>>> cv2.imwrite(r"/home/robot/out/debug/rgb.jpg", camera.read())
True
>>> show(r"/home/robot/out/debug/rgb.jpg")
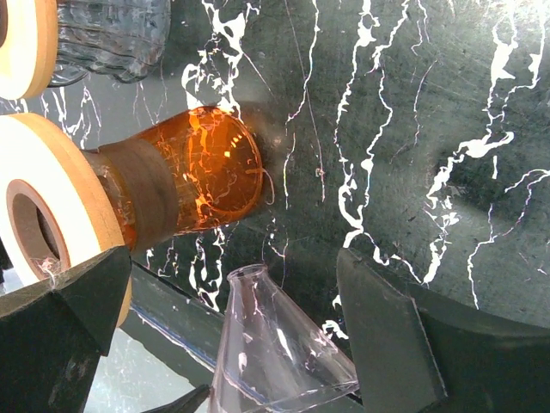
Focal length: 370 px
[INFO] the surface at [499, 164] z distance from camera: 0.19 m
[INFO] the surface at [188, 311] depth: 0.38 m
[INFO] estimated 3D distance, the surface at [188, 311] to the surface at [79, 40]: 0.27 m
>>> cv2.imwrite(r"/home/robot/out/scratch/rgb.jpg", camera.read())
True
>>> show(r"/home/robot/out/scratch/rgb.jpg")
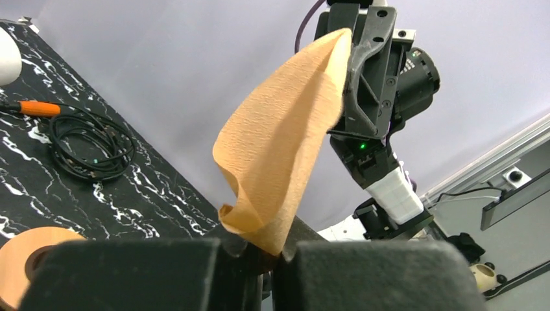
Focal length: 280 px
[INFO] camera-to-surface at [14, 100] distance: 0.51 m
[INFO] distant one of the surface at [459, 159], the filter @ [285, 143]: The surface at [459, 159]
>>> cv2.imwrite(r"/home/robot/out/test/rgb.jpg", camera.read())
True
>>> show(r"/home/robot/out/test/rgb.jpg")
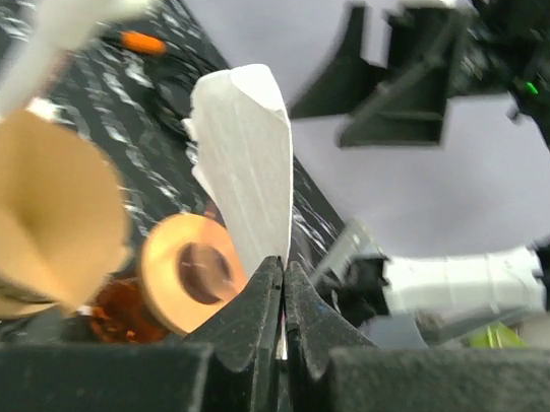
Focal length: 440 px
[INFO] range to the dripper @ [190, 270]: 0.40 m
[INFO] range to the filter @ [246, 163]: 0.14 m
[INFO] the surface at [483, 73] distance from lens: 0.37 m
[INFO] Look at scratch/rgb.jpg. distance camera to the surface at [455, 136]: 0.69 m
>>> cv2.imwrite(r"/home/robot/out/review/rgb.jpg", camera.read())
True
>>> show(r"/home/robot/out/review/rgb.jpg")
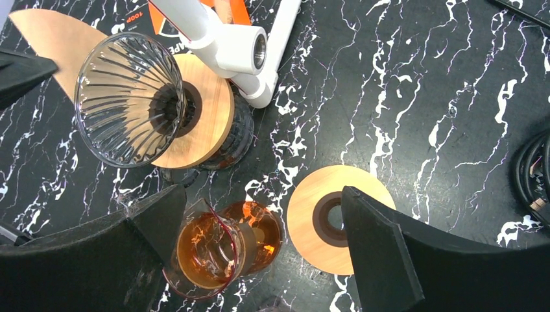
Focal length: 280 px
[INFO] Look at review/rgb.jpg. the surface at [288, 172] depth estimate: 0.36 m
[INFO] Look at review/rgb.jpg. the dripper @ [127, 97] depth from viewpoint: 0.28 m
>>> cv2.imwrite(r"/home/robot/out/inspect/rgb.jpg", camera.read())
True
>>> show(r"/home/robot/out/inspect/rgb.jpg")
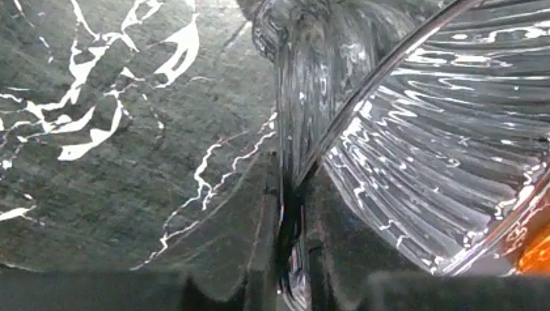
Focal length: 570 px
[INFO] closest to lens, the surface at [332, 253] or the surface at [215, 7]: The surface at [332, 253]
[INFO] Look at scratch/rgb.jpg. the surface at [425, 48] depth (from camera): 0.63 m
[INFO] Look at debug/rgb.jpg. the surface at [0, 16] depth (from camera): 0.20 m
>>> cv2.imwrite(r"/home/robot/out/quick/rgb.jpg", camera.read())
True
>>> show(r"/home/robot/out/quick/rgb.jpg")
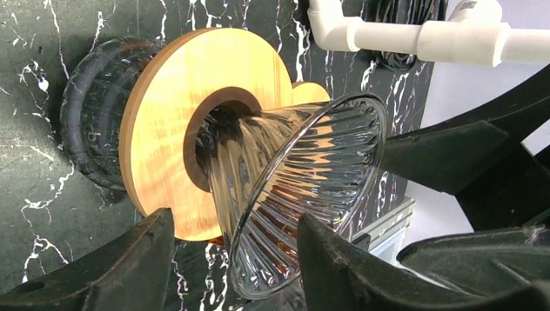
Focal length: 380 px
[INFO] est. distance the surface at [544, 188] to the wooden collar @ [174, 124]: 0.20 m
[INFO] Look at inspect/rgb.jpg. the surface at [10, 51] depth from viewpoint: 0.19 m
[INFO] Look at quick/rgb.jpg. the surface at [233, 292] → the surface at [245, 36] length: 0.33 m
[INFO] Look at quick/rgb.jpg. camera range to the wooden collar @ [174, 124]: 0.18 m
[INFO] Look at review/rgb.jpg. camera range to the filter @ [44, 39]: 0.28 m
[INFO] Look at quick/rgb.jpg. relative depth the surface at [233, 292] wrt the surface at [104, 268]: 0.36 m
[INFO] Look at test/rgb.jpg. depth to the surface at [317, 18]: 0.80 m
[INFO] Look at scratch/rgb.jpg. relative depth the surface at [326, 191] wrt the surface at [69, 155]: 0.29 m
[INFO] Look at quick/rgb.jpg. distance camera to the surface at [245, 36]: 0.20 m
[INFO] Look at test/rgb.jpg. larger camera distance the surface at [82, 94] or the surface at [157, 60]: The surface at [157, 60]
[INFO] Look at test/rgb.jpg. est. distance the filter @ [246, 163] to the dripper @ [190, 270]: 0.28 m
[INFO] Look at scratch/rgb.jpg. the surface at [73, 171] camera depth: 0.50 m
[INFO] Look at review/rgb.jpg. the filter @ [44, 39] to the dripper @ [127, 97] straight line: 0.11 m
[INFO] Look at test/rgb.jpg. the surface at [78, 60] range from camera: 0.61 m
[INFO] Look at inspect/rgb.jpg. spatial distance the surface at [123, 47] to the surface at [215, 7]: 0.03 m
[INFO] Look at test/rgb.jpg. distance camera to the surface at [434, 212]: 0.85 m
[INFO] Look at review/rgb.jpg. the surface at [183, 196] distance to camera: 0.15 m
